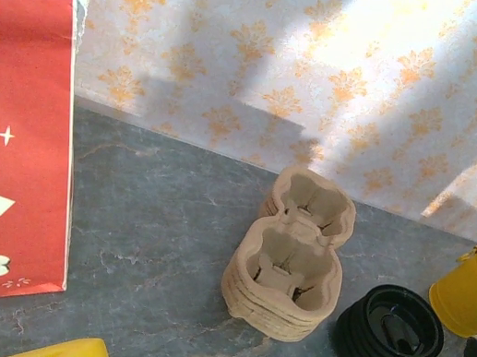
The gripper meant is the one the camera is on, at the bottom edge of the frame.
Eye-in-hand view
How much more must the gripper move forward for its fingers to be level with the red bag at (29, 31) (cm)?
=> About 10.8 centimeters, forward only.
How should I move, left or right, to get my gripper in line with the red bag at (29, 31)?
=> left
